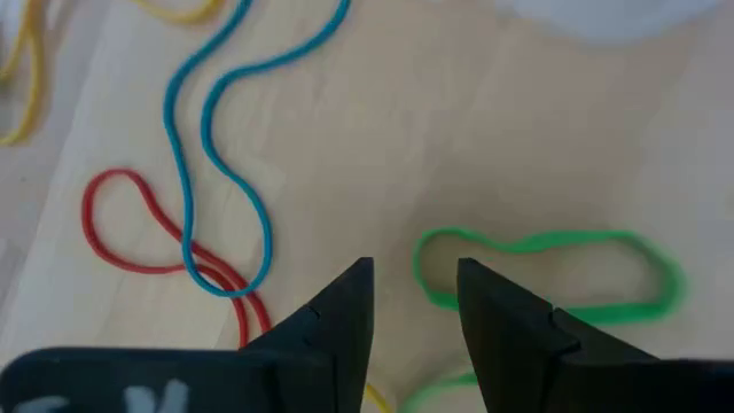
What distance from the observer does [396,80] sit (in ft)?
0.396

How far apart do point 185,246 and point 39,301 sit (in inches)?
3.10

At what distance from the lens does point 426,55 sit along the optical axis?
0.388 feet

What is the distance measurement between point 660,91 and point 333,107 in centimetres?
9.8

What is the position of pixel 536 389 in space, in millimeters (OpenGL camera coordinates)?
(28, -30, -62)

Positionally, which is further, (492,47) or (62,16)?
(62,16)

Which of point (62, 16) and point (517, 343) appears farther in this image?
point (62, 16)

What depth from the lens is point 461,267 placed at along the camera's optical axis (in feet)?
0.331

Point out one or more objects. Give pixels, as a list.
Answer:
- green band (547, 273)

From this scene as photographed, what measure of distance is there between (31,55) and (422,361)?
19.6cm

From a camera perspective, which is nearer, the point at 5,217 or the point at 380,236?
the point at 380,236

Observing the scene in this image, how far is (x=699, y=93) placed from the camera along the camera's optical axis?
0.103 metres

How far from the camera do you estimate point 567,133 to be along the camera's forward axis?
111 mm

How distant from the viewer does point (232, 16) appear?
0.432 feet

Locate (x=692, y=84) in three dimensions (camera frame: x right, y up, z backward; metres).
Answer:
(0.091, 0.036, -0.103)

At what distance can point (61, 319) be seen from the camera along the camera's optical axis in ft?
0.511

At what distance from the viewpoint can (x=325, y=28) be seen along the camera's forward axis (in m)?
0.125

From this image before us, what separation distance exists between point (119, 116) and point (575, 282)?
174mm
